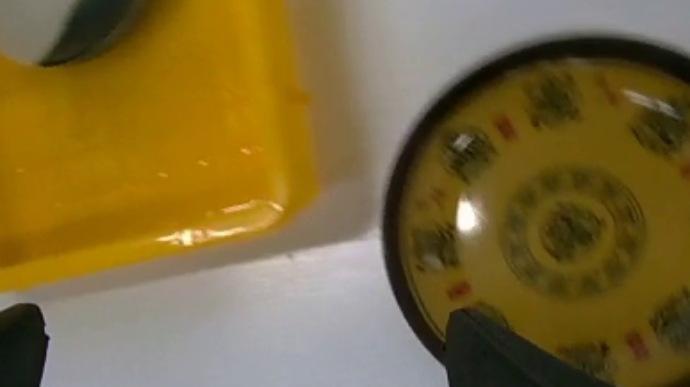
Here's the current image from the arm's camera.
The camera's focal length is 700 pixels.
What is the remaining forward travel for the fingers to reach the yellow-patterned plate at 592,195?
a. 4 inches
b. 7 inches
a. 4 inches
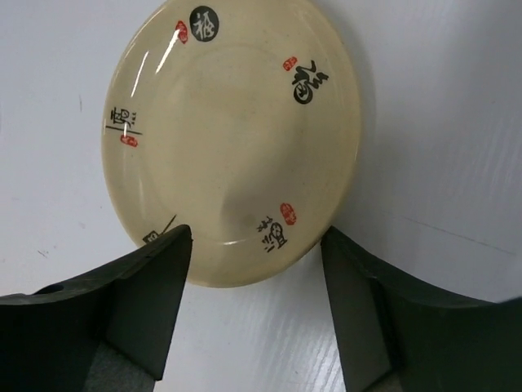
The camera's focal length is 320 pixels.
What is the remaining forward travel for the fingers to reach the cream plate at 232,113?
2 inches.
